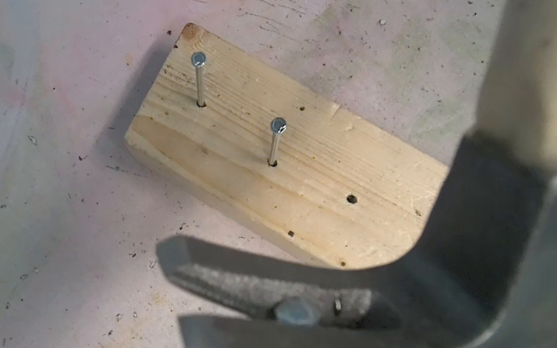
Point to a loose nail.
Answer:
(298,315)

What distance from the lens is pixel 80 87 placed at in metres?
0.275

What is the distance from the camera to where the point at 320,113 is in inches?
9.71

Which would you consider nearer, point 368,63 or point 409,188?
point 409,188

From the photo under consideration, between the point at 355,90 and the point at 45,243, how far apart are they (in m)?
0.228

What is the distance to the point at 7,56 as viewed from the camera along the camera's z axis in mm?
274

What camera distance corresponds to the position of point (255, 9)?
0.303 metres

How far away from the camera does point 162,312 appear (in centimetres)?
24.4

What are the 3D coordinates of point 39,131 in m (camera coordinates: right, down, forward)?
(-0.165, -0.027, 0.264)

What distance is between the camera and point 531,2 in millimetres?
64

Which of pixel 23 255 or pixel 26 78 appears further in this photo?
pixel 26 78

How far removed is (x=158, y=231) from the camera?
0.843 ft

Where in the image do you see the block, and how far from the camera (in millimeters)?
[286, 168], 236 millimeters

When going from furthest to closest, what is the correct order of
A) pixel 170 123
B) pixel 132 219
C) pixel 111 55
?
1. pixel 111 55
2. pixel 132 219
3. pixel 170 123

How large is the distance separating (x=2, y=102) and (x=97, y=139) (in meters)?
0.073

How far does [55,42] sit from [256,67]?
5.85 inches

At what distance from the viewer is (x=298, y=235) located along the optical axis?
22.8 centimetres

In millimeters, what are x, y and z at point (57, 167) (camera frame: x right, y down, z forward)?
(-151, -5, 259)
